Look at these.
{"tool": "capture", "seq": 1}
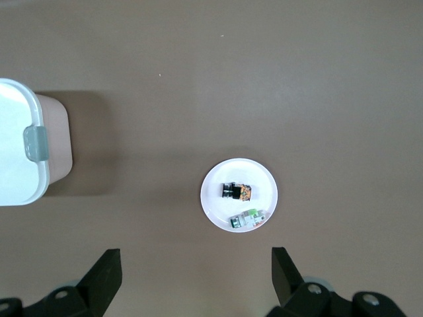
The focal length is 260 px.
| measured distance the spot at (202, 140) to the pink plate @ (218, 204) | 16 centimeters |
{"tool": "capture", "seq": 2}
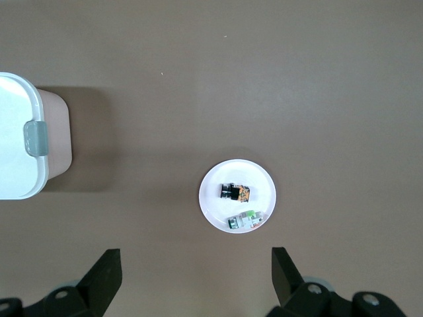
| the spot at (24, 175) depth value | 48 centimeters |
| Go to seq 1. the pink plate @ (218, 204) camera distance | 63 centimeters |
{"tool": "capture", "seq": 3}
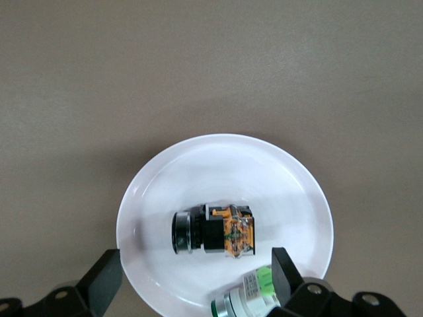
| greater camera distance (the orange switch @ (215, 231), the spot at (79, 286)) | the orange switch @ (215, 231) |
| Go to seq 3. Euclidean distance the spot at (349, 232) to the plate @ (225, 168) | 13 centimeters |
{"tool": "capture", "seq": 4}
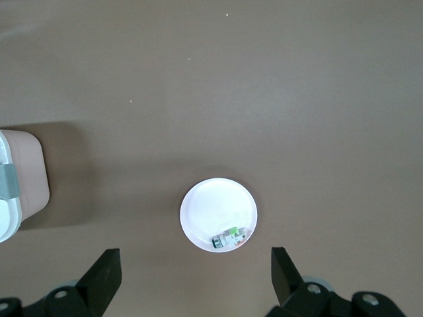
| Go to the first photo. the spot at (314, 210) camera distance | 63 centimeters |
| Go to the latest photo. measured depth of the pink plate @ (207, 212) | 62 centimeters |
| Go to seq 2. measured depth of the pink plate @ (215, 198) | 63 centimeters |
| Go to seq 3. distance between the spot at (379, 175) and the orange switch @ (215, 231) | 15 centimeters |
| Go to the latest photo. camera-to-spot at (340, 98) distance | 59 centimeters |
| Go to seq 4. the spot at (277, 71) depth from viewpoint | 58 centimeters |
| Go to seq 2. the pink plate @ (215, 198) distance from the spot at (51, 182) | 41 centimeters |
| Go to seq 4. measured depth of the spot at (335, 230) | 63 centimeters |
